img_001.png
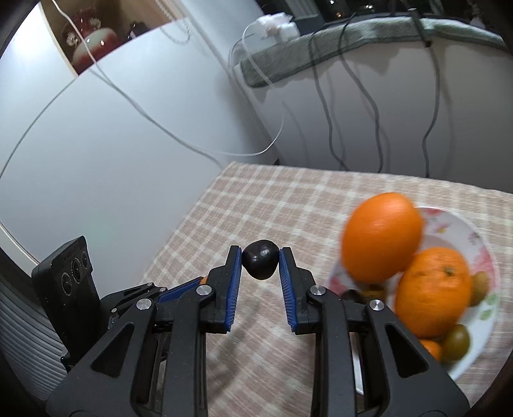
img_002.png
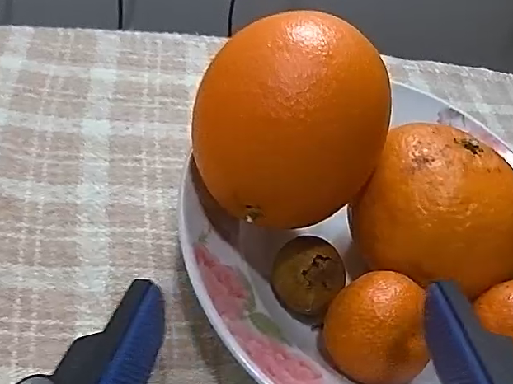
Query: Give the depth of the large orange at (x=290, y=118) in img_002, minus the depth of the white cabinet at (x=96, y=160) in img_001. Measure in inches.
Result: -4.8
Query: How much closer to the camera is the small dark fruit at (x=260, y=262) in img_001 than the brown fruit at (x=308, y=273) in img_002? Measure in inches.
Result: 1.8
